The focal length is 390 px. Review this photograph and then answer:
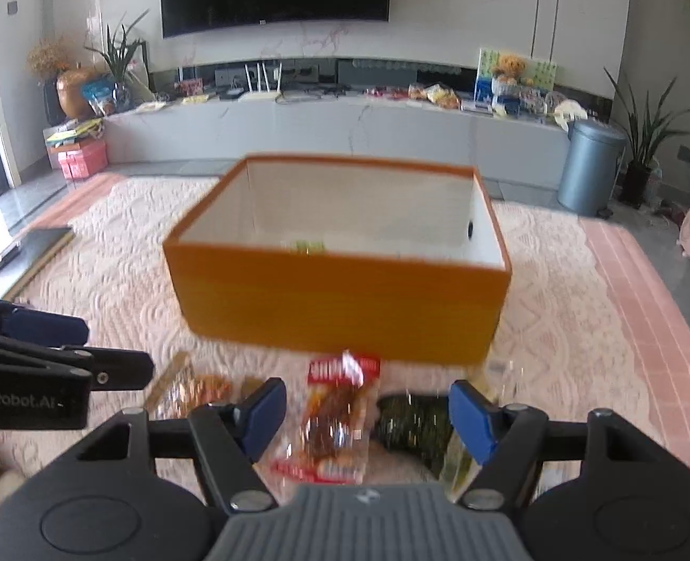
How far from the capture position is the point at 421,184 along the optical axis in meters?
0.45

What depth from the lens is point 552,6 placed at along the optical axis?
1.30 metres

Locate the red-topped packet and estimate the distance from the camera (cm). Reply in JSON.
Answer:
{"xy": [337, 412], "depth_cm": 29.0}

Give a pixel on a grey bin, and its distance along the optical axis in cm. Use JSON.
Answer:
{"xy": [589, 163], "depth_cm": 133.9}

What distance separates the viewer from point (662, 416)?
0.28 m

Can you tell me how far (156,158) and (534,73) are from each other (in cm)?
196.4

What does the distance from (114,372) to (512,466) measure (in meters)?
0.15

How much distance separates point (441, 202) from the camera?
0.46 meters

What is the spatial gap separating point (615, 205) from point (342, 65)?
4.895ft

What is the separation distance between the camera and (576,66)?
145.6 centimetres

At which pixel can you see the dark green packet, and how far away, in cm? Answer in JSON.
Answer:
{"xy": [417, 425], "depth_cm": 27.0}

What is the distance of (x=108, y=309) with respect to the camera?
409mm

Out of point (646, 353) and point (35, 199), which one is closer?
point (646, 353)

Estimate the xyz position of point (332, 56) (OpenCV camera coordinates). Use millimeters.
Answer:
(-76, -1084, 1697)

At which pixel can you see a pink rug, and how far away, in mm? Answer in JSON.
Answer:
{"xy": [559, 306], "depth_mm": 411}

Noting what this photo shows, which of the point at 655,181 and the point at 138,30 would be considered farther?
the point at 138,30

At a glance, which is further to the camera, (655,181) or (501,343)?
(655,181)

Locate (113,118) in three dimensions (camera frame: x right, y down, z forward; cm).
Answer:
(-128.9, -89.8, 178.2)

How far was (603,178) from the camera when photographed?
1.34m

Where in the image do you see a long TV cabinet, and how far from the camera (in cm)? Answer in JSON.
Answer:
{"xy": [321, 121], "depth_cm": 167.5}

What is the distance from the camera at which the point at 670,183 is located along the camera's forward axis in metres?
1.65

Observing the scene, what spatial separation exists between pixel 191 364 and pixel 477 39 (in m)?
1.83
